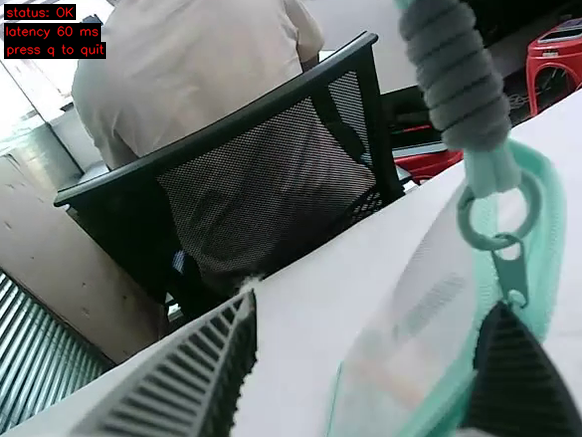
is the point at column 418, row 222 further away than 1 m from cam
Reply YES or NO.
NO
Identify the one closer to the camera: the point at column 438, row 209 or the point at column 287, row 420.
The point at column 287, row 420
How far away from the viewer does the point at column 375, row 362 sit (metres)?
Roughly 0.347 m
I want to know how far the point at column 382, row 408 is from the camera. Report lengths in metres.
Roughly 0.311 m
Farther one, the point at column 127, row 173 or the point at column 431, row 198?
The point at column 127, row 173
